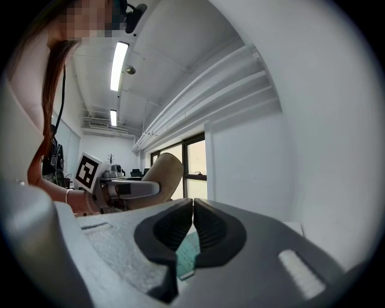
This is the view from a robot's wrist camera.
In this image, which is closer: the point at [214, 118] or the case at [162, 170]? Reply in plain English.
Of the point at [214, 118] and the case at [162, 170], nearest the camera position is the case at [162, 170].
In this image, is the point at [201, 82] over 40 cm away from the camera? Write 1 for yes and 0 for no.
1
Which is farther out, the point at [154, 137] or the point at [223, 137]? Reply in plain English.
Of the pair the point at [154, 137] and the point at [223, 137], the one farther out is the point at [154, 137].
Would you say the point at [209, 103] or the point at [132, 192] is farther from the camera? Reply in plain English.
Comparing how far the point at [209, 103] and the point at [132, 192] are from the camera, the farther is the point at [209, 103].
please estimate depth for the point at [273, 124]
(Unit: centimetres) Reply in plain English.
The camera is separated from the point at [273, 124] by 71.8 cm.
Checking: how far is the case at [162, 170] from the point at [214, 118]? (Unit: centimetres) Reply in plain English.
A straight line from the case at [162, 170] to the point at [214, 118] would be 127.1 cm long.
